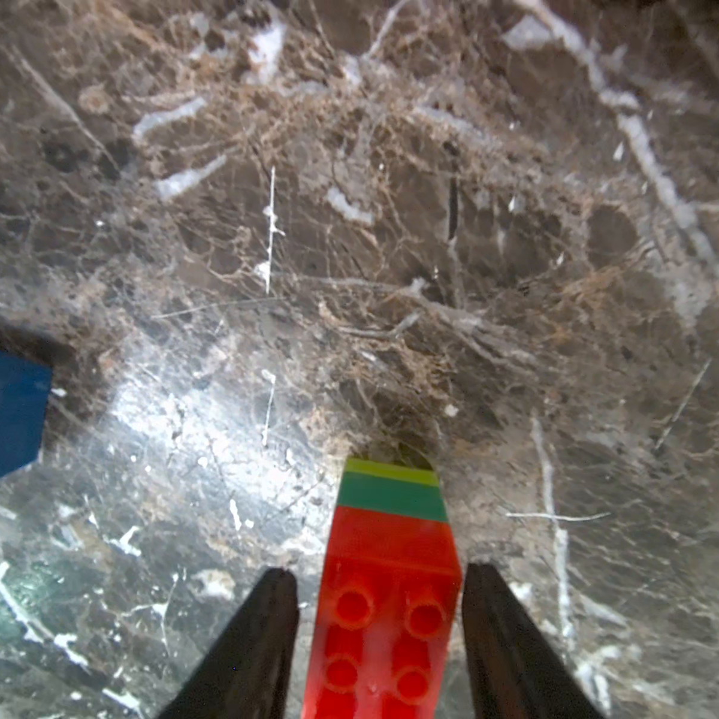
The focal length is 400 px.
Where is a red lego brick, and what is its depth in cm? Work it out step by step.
Pixel: (391, 575)
Endpoints: (317, 611), (449, 633)
Apparent size = sqrt((449 - 317)^2 + (633 - 611)^2) = 134 px
Real size ≈ 3.0 cm
Depth = focal length * real size / apparent size = 400 * 3.0 / 134 = 9.0 cm
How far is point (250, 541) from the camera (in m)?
0.142
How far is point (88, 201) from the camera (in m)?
0.124
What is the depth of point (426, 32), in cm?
11.5
